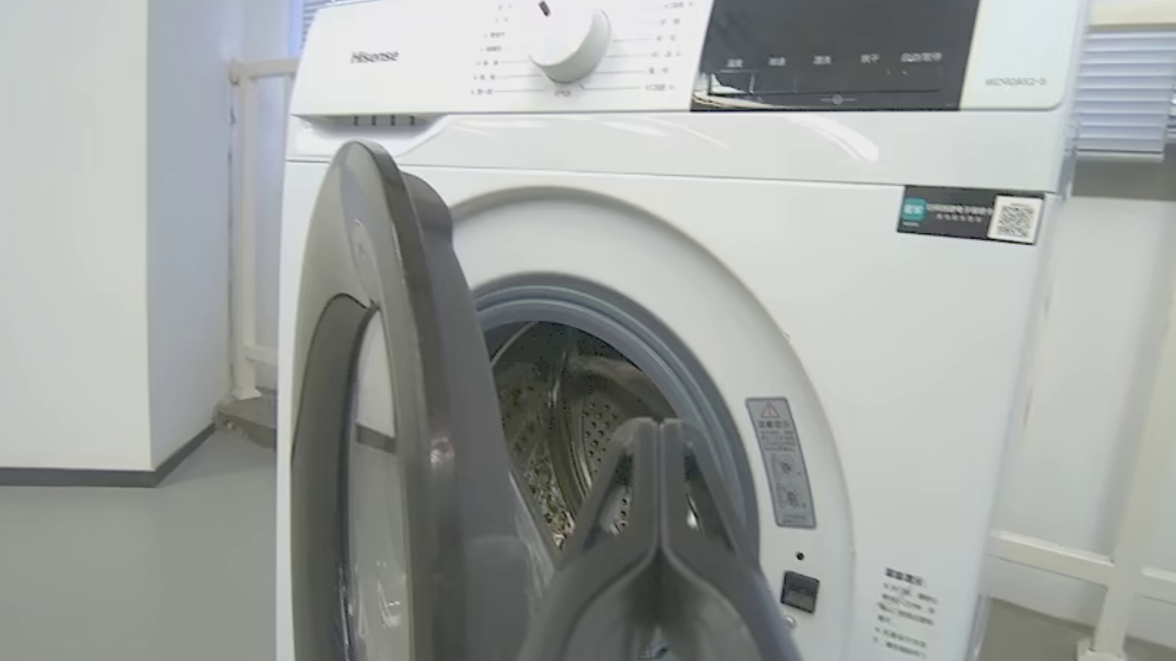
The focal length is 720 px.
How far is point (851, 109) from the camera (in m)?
0.37
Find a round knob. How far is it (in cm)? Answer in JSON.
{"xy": [574, 28], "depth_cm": 42.1}
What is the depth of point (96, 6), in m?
1.34
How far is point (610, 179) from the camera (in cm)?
42.3
